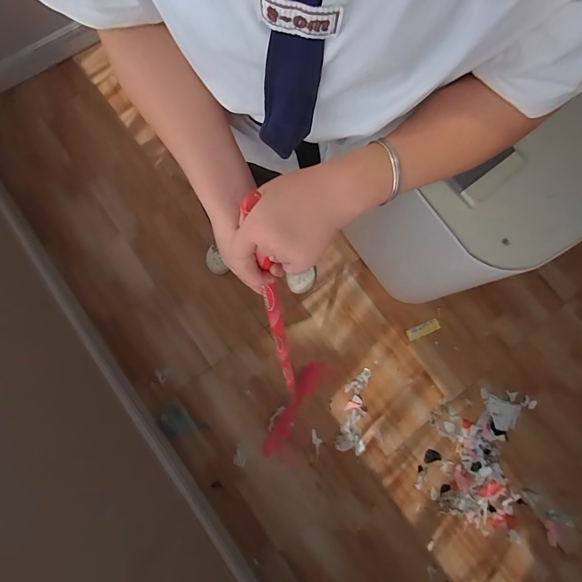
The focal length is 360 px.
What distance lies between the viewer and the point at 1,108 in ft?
4.191

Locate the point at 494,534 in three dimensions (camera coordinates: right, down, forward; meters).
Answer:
(0.649, 0.772, 1.188)

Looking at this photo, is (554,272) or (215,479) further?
(554,272)

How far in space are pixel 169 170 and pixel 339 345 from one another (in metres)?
0.914

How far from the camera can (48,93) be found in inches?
52.37

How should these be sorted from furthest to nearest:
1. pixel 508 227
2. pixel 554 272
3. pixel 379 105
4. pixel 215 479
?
1. pixel 554 272
2. pixel 215 479
3. pixel 508 227
4. pixel 379 105

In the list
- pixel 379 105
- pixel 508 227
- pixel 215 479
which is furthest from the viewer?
pixel 215 479

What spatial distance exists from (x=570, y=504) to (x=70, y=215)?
1.969 meters

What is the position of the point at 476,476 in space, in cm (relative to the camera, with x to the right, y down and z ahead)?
(61.4, 61.0, 122.0)

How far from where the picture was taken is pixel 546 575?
1.185 meters

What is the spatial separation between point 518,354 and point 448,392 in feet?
0.936

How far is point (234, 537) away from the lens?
3.896ft

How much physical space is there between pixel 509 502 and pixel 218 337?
1.106 meters

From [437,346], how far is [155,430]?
98.6 centimetres

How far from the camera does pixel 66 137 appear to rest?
133.7 cm

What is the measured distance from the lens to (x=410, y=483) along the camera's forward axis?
3.957 ft

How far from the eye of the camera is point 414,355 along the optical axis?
1.283 meters

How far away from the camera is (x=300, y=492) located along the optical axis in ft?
3.938

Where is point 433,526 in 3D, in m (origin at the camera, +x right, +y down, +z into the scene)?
(0.454, 0.745, 1.186)

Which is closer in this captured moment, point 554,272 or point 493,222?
point 493,222

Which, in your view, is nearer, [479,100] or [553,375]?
[479,100]

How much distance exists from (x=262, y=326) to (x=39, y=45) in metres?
1.392

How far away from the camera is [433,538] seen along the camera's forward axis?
1179 mm
